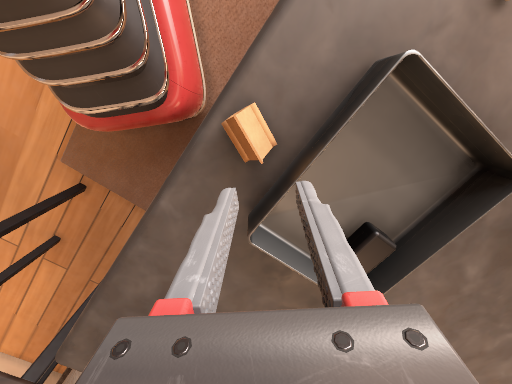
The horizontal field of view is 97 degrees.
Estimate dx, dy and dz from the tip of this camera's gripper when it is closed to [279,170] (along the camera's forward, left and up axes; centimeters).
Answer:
(9.3, -1.9, 2.7)

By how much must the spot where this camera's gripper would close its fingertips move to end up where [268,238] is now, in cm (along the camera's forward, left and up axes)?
(10.4, -0.7, -5.4)

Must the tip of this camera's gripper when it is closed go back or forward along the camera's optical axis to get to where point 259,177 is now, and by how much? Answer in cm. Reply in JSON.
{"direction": "forward", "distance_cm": 9.6}

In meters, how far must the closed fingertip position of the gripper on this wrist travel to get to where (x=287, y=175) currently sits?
0.078

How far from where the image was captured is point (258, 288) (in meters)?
0.329

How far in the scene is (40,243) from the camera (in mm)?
1194

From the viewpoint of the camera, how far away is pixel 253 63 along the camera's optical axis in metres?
0.220

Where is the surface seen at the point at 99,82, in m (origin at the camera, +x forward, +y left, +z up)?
(0.607, 0.419, 0.293)

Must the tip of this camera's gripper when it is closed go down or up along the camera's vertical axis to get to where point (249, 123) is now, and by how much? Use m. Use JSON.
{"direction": "up", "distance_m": 0.068}

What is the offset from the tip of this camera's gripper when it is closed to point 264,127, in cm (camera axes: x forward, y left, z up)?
(6.6, -0.1, 6.9)

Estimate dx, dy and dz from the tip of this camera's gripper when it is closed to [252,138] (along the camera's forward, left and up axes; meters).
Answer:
(0.047, 0.011, 0.053)

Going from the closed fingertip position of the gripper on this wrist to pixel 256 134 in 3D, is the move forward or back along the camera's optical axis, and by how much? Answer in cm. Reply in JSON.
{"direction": "forward", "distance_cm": 5.4}

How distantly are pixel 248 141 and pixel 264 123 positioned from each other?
0.146 feet

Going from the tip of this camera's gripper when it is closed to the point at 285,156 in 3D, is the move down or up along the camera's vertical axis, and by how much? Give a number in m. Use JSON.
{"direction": "up", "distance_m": 0.042}

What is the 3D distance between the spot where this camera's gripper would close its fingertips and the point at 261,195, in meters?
0.105

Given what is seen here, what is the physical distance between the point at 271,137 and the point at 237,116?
2.00 inches

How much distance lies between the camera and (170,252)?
0.303 meters

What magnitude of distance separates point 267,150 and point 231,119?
4.7 cm

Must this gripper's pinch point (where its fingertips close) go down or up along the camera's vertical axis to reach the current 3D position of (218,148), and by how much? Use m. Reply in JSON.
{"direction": "up", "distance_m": 0.050}

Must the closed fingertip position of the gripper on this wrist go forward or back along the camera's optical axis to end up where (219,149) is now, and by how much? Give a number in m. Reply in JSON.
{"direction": "forward", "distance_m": 0.083}
